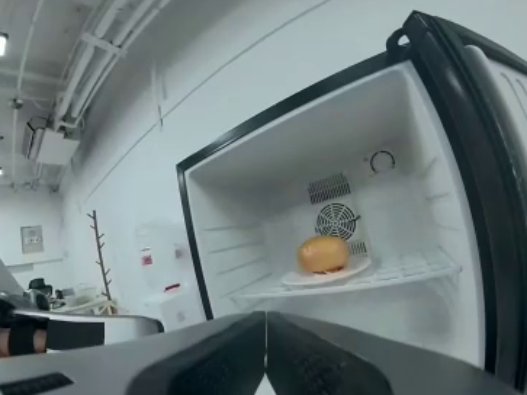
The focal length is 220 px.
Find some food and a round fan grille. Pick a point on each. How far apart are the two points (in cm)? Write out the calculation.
Food: pixel (324, 254), depth ≈ 34.3 cm
Round fan grille: pixel (337, 218), depth ≈ 44.0 cm
Offset across the image ≈ 7.3 cm
Depth offset = 44.0 - 34.3 = 9.7 cm
Distance = sqrt(offset across the image^2 + depth offset^2) = sqrt(7.3^2 + 9.7^2) = 12.1 cm
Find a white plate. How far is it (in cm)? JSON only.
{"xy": [356, 267], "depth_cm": 32.4}
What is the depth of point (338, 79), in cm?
23.5
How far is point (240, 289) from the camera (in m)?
0.402
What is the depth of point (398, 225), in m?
0.380
